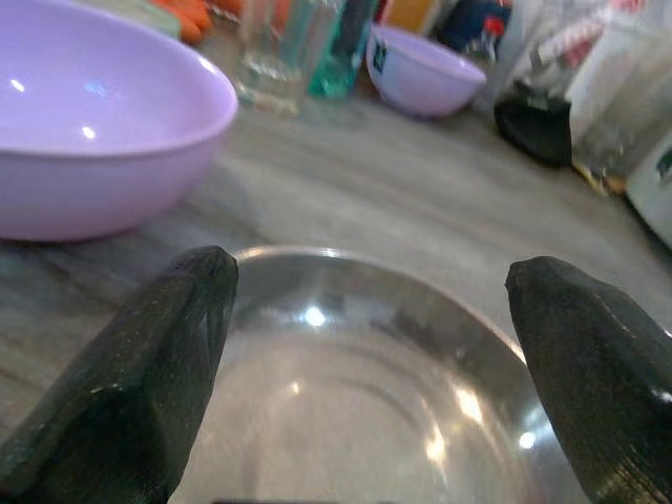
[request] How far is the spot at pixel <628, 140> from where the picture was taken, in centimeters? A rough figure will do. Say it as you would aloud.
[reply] fifty-four centimetres
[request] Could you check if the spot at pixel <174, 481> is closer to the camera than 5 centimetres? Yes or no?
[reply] no
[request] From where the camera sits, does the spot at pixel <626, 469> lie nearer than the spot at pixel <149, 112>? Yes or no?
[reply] yes
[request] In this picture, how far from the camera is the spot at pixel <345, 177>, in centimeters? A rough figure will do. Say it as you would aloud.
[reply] thirty centimetres
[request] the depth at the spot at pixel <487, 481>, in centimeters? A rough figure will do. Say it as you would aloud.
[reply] fifteen centimetres
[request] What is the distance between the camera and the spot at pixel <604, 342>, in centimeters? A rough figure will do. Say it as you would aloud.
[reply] seven centimetres
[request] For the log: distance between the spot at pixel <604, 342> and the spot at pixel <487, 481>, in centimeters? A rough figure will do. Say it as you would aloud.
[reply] eleven centimetres
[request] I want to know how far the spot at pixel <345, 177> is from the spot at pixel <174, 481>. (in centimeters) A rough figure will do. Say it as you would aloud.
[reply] twenty-five centimetres
